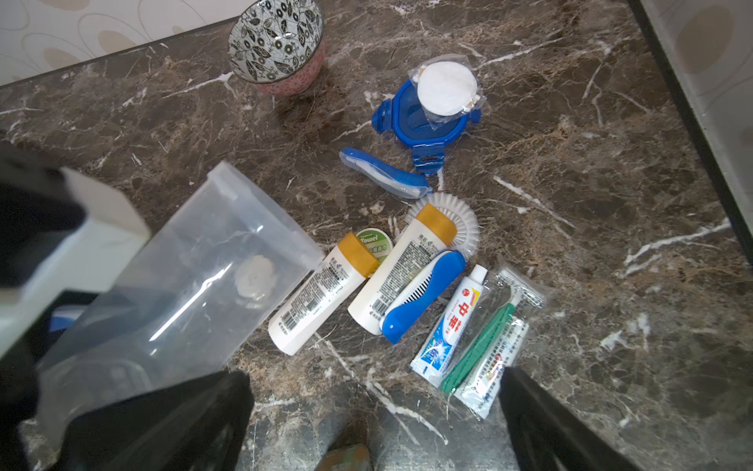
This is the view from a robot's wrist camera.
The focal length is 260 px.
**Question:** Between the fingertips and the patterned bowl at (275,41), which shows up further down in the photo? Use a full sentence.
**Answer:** The fingertips are further down in the photo.

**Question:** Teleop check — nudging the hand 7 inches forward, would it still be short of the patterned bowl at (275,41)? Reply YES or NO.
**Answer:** YES

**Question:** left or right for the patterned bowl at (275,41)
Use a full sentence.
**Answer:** Compared with the jaws, the patterned bowl at (275,41) is off to the left.

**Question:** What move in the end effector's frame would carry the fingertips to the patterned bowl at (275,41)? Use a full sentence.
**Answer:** The TCP reaches the patterned bowl at (275,41) after a tool-frame translation of 5.2 inches left, 5.7 inches up and 13.5 inches forward.

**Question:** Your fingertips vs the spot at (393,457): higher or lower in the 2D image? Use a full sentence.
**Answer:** The fingertips are higher in the 2D image.

